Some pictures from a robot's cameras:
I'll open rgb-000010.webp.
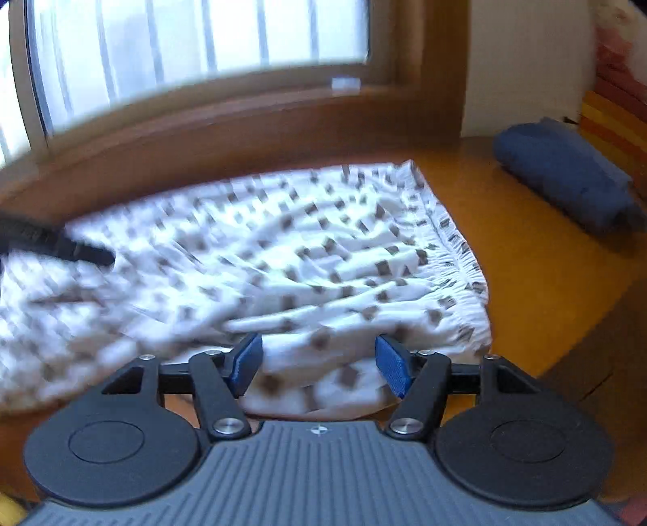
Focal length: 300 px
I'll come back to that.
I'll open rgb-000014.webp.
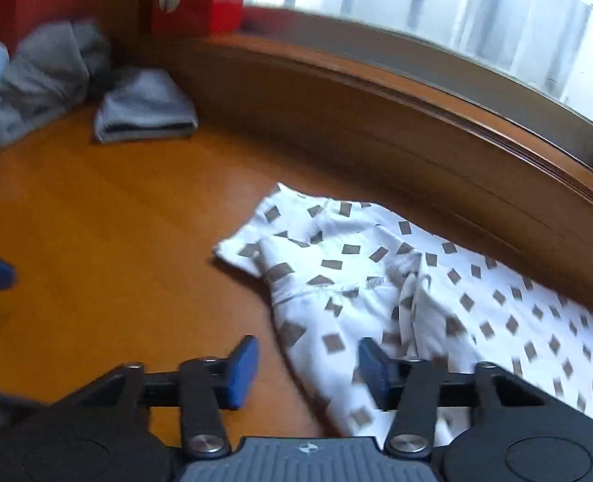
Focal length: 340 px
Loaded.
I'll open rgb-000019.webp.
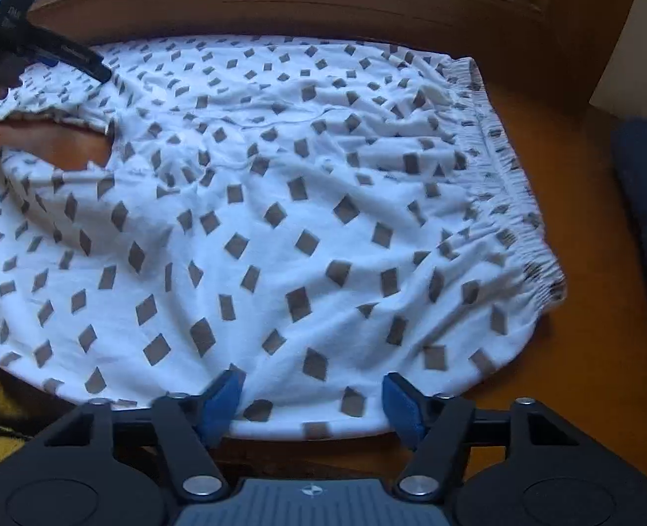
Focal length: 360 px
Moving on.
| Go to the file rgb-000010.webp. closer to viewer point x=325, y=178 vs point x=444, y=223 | point x=444, y=223 |
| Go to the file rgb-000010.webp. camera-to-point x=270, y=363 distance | 15.0 centimetres |
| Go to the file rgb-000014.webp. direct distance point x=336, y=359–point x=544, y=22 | 45.9 centimetres |
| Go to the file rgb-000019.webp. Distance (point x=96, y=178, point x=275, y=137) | 12.4 centimetres |
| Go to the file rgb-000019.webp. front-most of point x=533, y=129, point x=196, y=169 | point x=196, y=169 |
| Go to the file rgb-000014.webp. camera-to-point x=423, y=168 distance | 30.0 centimetres |
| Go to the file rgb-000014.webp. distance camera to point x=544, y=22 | 28.2 centimetres |
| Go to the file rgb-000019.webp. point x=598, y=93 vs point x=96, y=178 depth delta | 15.4 centimetres |
